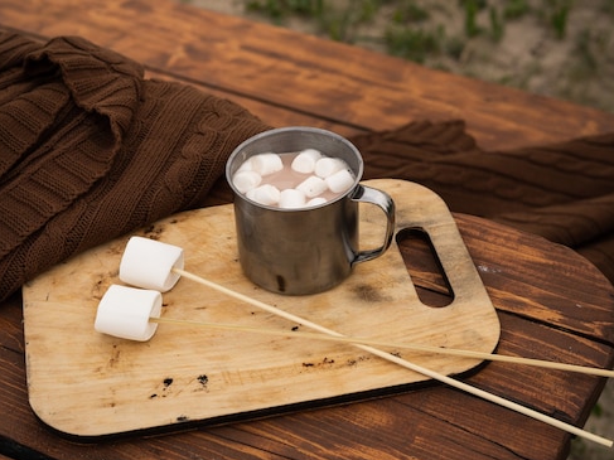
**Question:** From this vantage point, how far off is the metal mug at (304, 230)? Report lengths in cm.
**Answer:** The metal mug at (304, 230) sits about 77.5 centimeters away.

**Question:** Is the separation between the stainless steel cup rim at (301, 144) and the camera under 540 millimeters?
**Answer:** No.

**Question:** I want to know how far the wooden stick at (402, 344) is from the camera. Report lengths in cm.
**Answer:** The camera is 76.4 centimeters from the wooden stick at (402, 344).

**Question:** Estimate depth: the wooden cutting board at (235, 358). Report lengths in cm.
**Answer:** Looks like 77.4 centimeters.

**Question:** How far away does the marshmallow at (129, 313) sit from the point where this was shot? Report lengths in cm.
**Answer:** The depth is 77.3 centimeters.

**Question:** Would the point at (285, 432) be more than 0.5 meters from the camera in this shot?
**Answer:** Yes.

